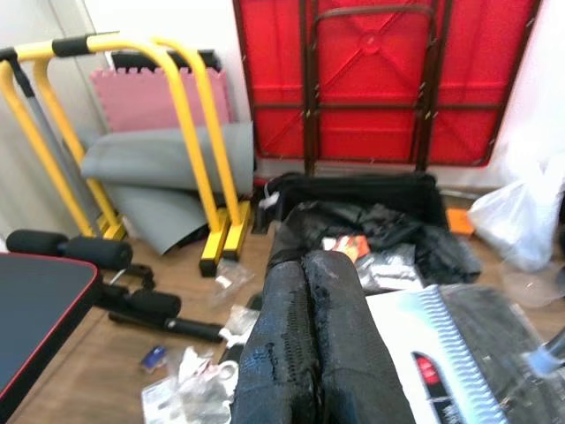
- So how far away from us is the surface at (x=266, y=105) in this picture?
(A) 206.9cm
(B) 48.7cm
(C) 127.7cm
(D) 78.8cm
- (C) 127.7cm
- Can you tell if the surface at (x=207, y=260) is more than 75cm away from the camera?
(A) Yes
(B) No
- (A) Yes
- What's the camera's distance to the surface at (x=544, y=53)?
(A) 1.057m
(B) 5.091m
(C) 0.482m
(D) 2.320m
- (A) 1.057m
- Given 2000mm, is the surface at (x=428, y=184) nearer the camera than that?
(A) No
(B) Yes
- (B) Yes
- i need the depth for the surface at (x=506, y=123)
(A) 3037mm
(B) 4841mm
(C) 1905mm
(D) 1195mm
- (D) 1195mm
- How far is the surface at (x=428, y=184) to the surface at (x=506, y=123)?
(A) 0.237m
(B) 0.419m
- (B) 0.419m
